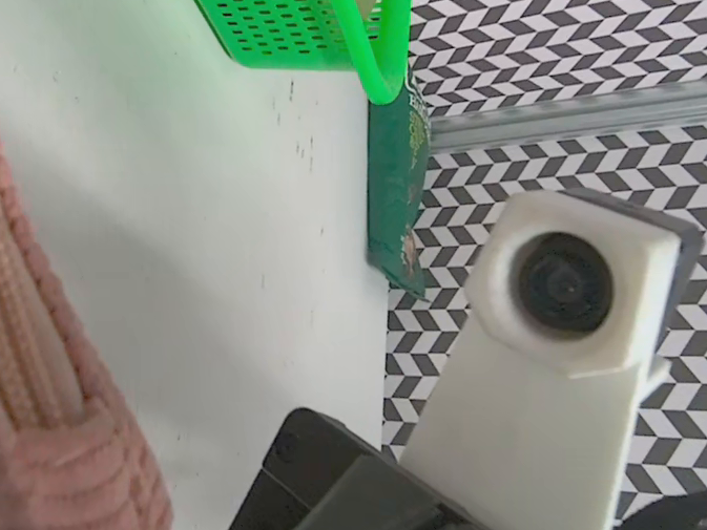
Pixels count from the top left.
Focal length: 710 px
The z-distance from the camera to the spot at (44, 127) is 10.6 inches.
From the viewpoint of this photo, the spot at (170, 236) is 14.8 inches away.
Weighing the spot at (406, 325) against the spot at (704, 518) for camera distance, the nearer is the spot at (704, 518).
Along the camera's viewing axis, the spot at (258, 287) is 19.3 inches out.
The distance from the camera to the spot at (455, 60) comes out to 35.7 inches.
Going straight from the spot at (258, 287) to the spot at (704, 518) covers 11.8 inches.
